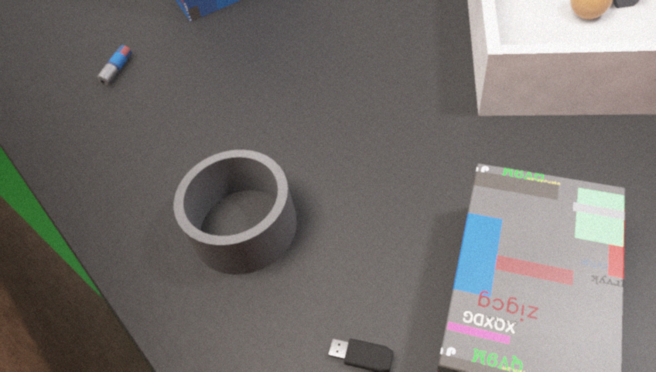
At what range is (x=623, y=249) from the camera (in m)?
0.375

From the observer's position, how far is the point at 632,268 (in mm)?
430

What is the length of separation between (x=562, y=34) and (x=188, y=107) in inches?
15.33

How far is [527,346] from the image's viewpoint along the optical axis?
0.344 meters

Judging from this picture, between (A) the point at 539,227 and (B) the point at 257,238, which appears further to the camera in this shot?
(B) the point at 257,238

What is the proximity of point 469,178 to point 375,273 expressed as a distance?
0.122 m

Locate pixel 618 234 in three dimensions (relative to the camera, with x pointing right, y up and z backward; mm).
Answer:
(194, -32, -382)

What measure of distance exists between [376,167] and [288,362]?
7.39 inches

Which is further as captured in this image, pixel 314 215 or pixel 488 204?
pixel 314 215

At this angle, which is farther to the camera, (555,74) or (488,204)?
(555,74)

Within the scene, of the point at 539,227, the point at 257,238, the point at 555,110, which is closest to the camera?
the point at 539,227

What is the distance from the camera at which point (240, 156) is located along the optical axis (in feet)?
1.548

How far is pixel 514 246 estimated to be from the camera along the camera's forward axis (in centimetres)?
38.4

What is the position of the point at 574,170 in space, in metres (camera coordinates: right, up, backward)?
(0.211, 0.014, -0.487)

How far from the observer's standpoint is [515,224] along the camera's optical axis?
1.293ft

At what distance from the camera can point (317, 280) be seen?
452 millimetres

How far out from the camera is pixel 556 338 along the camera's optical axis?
345 millimetres

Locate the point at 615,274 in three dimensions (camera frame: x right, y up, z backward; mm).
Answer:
(184, -57, -365)

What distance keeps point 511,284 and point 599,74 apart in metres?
0.224

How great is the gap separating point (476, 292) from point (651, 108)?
275 millimetres

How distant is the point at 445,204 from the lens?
481 mm

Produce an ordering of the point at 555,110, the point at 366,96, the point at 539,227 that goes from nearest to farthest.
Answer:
the point at 539,227
the point at 555,110
the point at 366,96

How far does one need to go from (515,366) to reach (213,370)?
0.213 m
